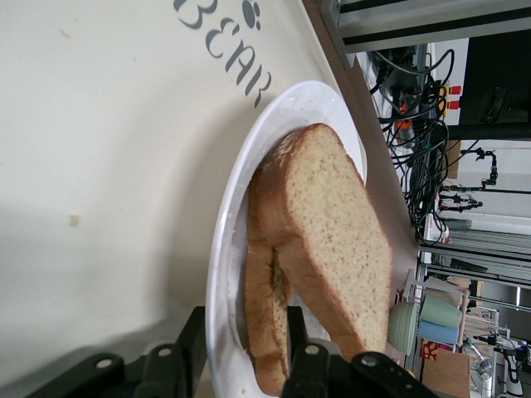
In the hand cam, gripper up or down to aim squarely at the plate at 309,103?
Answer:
Up.
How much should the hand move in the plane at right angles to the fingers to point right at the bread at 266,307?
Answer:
Right by 0.4 inches / up by 0.2 inches.
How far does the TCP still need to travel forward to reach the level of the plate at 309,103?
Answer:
1.5 inches.
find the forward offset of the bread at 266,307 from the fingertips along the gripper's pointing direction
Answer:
0.3 inches.
